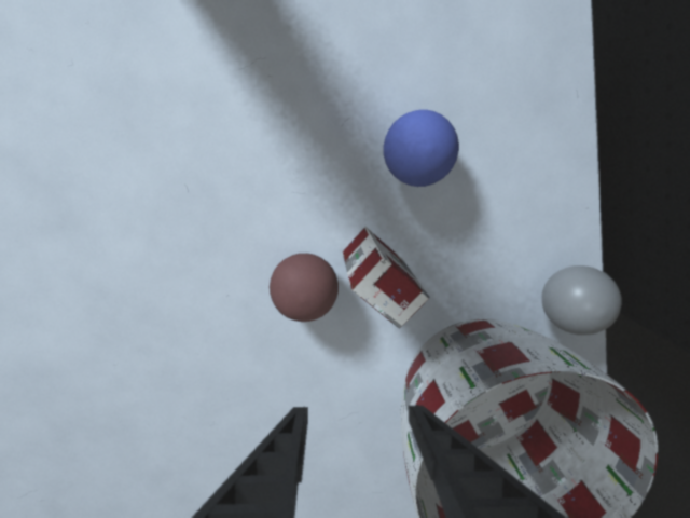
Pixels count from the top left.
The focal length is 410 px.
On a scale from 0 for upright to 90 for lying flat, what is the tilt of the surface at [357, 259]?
0 degrees

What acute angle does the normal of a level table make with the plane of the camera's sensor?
73 degrees

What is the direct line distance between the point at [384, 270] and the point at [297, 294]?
8 cm

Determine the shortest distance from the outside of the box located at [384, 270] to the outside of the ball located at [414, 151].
5 cm

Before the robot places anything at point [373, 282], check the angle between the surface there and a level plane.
0 degrees

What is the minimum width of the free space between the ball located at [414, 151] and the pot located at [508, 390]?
13 cm

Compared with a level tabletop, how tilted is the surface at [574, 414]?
78 degrees

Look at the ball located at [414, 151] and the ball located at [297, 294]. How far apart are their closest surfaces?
9 cm

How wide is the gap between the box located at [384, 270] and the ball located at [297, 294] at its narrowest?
1 cm

